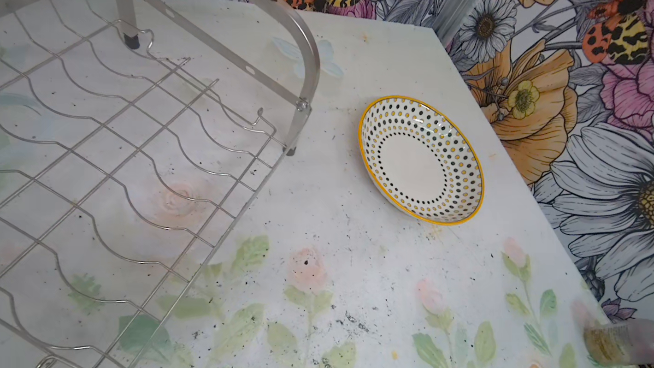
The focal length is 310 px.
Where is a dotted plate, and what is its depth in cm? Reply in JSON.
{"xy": [419, 157], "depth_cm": 47.4}
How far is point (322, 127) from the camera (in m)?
0.442
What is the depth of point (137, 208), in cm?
30.8
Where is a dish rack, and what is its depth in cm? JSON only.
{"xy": [72, 187], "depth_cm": 29.5}
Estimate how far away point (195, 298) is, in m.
0.293
